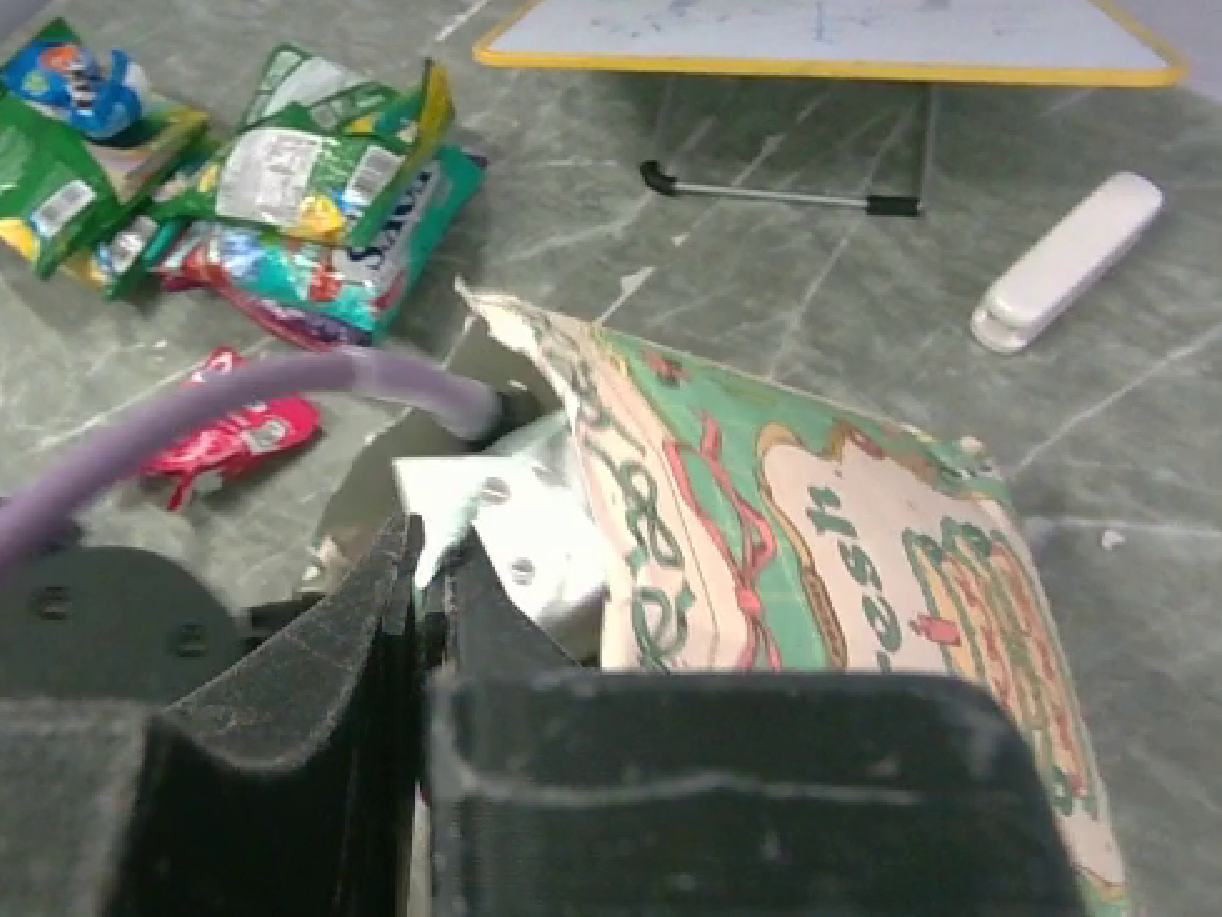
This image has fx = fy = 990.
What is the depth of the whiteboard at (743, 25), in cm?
45.7
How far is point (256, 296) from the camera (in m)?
0.533
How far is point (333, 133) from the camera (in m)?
0.518
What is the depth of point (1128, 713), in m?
0.418
